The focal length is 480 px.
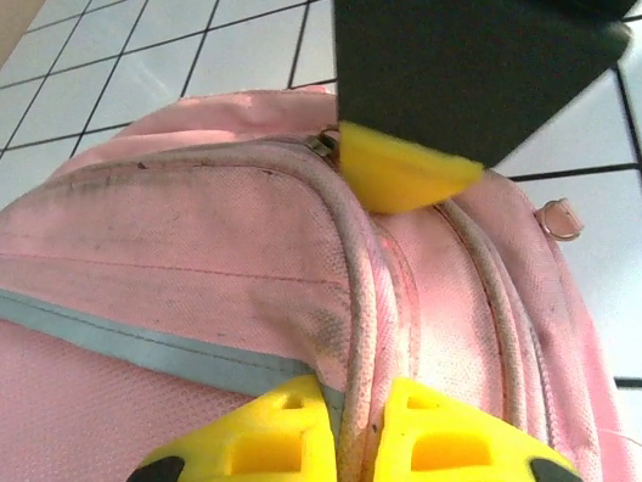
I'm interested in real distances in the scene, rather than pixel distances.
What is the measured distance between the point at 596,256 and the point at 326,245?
15.4cm

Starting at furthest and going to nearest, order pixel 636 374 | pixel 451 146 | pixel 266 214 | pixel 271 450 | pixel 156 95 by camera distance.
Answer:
pixel 156 95, pixel 636 374, pixel 266 214, pixel 451 146, pixel 271 450

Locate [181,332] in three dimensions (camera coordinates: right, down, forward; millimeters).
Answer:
(-37, 24, 129)

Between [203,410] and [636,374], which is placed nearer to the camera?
[203,410]

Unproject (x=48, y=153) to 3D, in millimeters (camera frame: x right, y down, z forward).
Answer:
(-239, -76, 424)

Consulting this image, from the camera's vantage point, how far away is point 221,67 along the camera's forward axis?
389 millimetres

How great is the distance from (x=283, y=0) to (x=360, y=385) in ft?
1.299

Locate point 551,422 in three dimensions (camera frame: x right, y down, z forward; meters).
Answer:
(0.057, 0.045, 0.118)

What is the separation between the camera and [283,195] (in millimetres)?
121

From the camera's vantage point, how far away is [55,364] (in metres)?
0.149

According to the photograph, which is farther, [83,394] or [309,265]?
[83,394]

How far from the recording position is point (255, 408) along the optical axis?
8.1 centimetres

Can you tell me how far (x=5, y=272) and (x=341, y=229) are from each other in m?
0.146

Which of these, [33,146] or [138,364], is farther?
[33,146]

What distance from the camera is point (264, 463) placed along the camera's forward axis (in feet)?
0.243

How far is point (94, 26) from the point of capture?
20.63 inches

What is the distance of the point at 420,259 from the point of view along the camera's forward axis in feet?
0.427

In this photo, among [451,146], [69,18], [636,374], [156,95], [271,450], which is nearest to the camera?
[271,450]

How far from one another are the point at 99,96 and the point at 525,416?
449mm

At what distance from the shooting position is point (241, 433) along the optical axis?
72 millimetres

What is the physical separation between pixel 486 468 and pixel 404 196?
0.071m

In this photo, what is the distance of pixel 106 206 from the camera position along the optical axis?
0.164 m

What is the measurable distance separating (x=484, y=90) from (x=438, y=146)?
1.5cm
